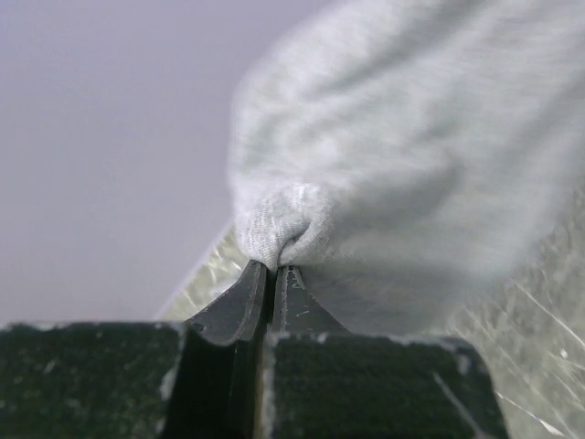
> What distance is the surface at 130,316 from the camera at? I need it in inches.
25.8 inches
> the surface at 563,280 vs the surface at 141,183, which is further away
the surface at 141,183
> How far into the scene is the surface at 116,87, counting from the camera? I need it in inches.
18.6 inches
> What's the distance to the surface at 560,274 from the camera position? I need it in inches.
18.6 inches
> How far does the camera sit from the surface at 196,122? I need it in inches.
23.1 inches
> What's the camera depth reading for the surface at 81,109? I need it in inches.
17.8 inches
